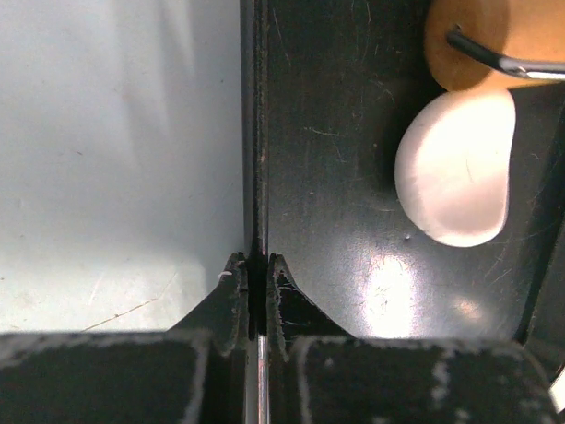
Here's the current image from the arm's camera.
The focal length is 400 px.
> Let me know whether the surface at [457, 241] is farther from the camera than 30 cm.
No.
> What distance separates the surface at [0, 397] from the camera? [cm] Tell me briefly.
Along the camera's viewing axis, the surface at [0, 397] is 3.1 cm out.
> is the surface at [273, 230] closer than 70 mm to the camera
No.
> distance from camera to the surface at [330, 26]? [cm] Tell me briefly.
The distance between the lens and the surface at [330, 26] is 13.3 cm.
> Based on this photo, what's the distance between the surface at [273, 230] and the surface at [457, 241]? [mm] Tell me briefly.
The estimated distance from the surface at [457, 241] to the surface at [273, 230] is 79 mm.
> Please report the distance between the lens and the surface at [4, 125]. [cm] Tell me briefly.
The surface at [4, 125] sits 10.0 cm from the camera.
